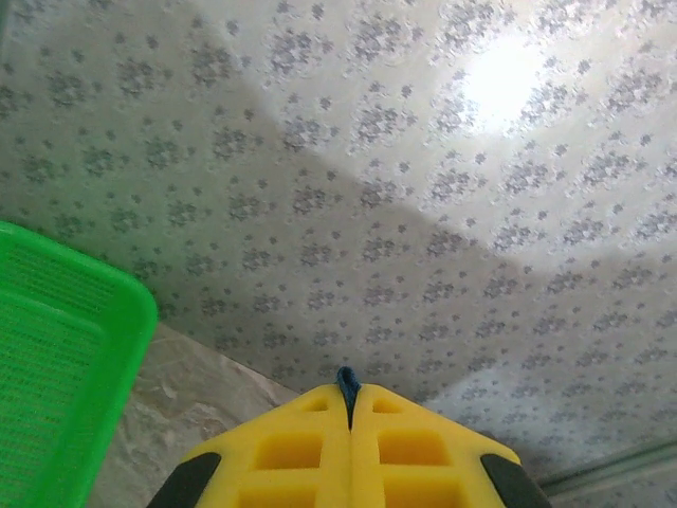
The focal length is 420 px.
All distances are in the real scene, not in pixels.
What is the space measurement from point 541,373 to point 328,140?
0.535 m

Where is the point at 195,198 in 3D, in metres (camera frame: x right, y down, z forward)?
(-0.192, -0.073, 0.534)

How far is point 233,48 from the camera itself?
16.44 inches

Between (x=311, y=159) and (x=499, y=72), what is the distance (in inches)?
8.66

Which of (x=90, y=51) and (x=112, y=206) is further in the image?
(x=112, y=206)

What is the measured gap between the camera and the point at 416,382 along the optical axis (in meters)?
0.741

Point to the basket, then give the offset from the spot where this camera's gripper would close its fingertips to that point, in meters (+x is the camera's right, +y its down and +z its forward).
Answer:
[53, 361], offset (-0.390, 0.108, 0.456)

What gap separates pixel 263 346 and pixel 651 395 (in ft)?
2.220

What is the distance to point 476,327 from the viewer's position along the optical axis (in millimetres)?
642

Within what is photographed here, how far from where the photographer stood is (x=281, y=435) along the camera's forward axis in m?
0.071

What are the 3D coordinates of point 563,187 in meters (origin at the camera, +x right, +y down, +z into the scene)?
(0.259, -0.079, 0.486)

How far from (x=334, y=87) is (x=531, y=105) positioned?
0.207 m

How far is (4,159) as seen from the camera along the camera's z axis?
52.0 centimetres

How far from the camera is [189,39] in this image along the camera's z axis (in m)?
0.416

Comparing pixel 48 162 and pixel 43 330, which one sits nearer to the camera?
pixel 48 162

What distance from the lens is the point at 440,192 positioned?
1.647ft

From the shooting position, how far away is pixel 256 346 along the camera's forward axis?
71.2 cm

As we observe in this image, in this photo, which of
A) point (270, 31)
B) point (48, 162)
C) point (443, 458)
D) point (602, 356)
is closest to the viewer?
point (443, 458)
